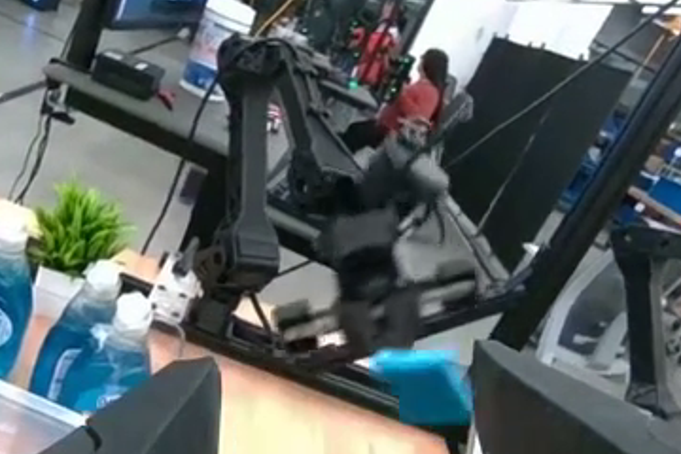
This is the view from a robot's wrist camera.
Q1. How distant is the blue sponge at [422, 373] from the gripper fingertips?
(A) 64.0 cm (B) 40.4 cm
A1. B

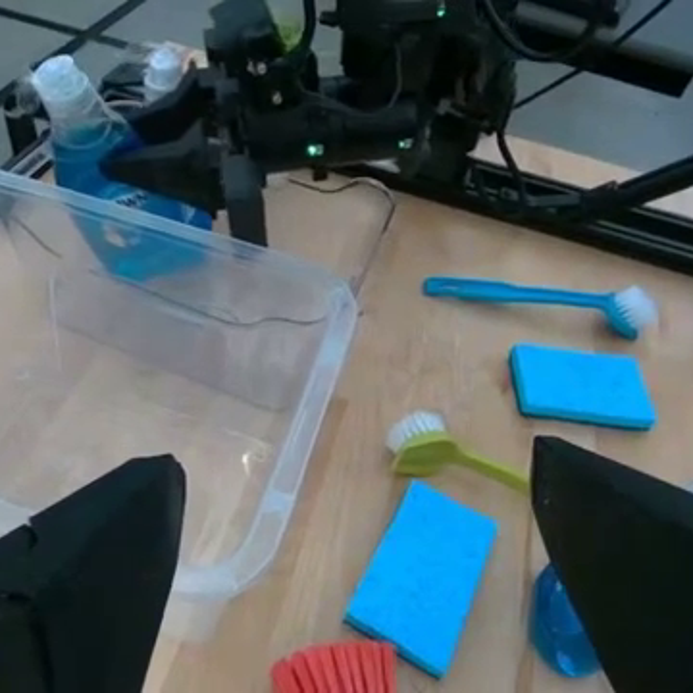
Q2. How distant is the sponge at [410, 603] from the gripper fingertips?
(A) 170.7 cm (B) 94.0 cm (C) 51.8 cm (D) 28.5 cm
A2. D

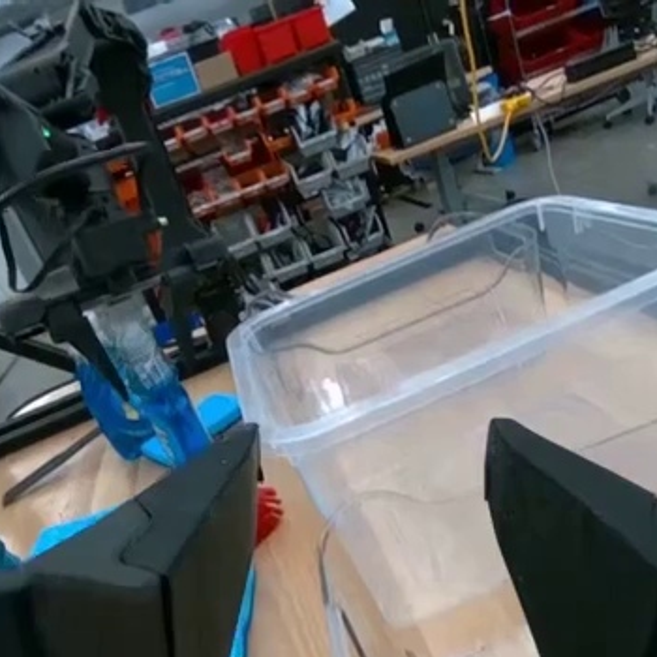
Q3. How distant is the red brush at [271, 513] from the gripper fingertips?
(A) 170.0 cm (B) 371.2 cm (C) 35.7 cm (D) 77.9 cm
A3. C

